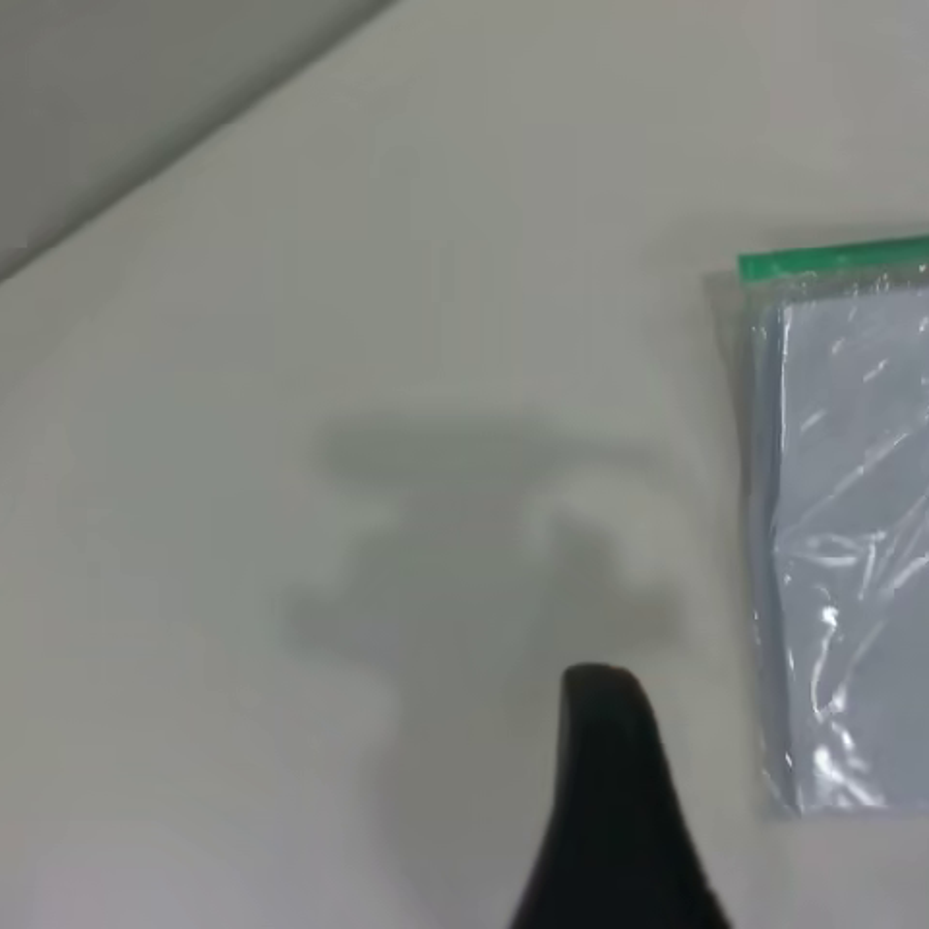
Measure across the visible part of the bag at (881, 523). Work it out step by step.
Actual size ≈ 23.6 cm
Endpoints: (872, 243), (891, 808)
Size in pixels = √((891 - 872)² + (808 - 243)²) = 565 px
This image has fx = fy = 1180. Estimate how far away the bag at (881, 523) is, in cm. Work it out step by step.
Distance from the camera = focal length · actual size / size in pixels = 1180 · 23.6 / 565 = 49.3 cm
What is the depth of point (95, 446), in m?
0.53
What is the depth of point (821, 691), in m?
0.50
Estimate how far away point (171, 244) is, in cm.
53.4
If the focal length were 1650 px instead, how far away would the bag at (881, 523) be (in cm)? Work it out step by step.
Distance from the camera = focal length · actual size / size in pixels = 1650 · 23.6 / 565 = 68.9 cm
